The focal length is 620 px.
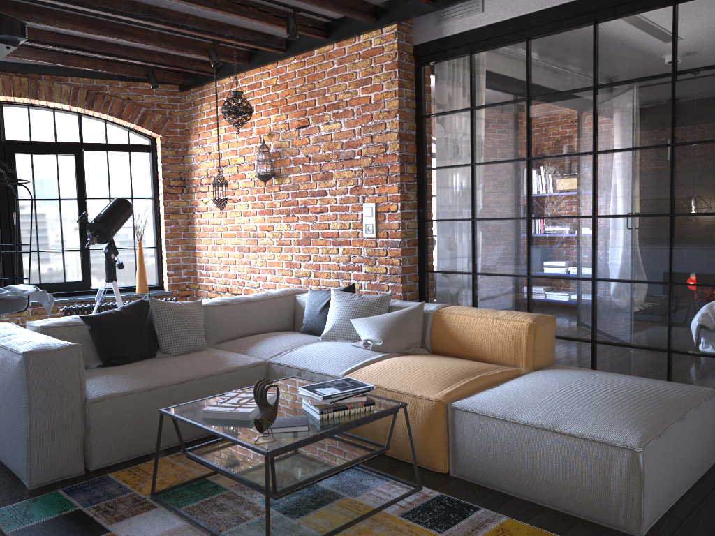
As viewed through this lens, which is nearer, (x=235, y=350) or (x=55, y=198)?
(x=235, y=350)

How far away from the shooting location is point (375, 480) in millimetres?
2846

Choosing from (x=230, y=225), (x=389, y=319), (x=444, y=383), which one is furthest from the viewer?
(x=230, y=225)

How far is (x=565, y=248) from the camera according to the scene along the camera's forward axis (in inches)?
150

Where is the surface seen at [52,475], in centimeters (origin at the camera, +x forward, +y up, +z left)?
(290, -96, 143)

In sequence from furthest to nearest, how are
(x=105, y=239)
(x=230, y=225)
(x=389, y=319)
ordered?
(x=230, y=225)
(x=105, y=239)
(x=389, y=319)

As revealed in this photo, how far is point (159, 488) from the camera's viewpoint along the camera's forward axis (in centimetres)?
282

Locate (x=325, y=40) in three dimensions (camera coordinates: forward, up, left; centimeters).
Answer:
(479, 179, 25)

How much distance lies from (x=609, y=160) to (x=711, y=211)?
0.62 meters

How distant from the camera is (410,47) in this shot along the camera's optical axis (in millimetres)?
4448

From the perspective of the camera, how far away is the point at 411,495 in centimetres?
268

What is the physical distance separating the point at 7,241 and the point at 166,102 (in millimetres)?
2054

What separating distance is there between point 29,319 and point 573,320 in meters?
4.91

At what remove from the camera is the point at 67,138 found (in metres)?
39.9

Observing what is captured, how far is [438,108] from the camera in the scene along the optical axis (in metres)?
4.39

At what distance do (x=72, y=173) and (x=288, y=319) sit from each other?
40.3 metres

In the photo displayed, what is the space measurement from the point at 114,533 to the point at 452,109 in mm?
3289

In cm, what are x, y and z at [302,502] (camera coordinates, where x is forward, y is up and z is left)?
(265, -98, 23)

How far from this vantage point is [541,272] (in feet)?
12.9

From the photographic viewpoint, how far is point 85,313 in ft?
20.0

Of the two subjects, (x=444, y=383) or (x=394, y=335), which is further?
(x=394, y=335)

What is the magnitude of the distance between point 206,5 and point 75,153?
293cm
